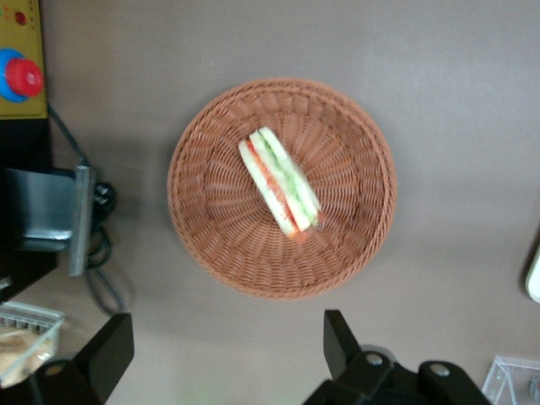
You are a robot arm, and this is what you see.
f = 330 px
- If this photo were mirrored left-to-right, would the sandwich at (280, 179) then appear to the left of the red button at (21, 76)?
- Yes.
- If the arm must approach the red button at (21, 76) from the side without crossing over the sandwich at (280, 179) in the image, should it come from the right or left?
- Left.
